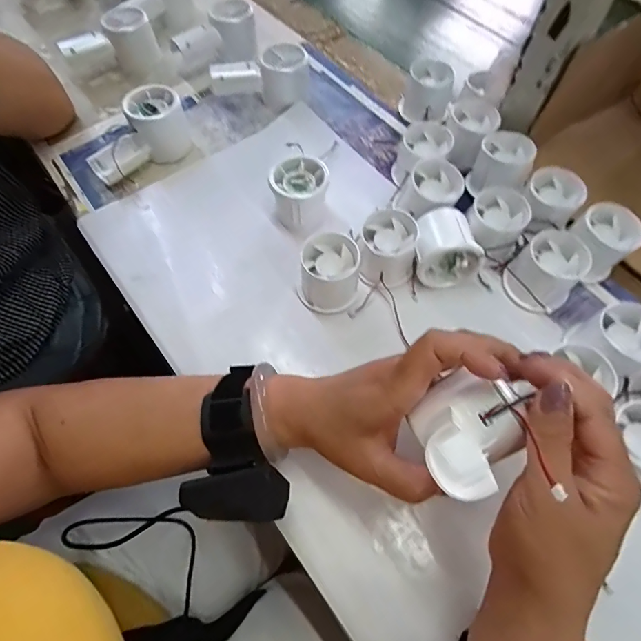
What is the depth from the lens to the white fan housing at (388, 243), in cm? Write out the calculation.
Opposite edges: (388, 208), (389, 287)
Physical span parallel to the image plane ≈ 7.2 cm
Span in the image = √((389 − 388)² + (287 − 208)²) = 79 px
Focal length ≈ 420 px
Distance = focal length × physical span / span in the image = 420 × 7.2 / 79 = 38.3 cm
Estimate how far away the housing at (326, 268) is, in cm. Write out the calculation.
Opposite edges: (329, 232), (329, 314)
Physical span parallel to the image plane ≈ 7.4 cm
Span in the image = 314 − 232 = 82 px
Distance = focal length × physical span / span in the image = 420 × 7.4 / 82 = 37.9 cm
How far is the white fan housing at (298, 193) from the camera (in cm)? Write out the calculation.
Opposite edges: (298, 155), (298, 232)
Physical span parallel to the image plane ≈ 7.6 cm
Span in the image = 232 − 155 = 77 px
Distance = focal length × physical span / span in the image = 420 × 7.6 / 77 = 41.5 cm
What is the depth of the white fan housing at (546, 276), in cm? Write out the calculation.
Opposite edges: (577, 236), (516, 304)
Physical span parallel to the image plane ≈ 8.2 cm
Span in the image = √((577 − 516)² + (304 − 236)²) = 91 px
Distance = focal length × physical span / span in the image = 420 × 8.2 / 91 = 37.8 cm
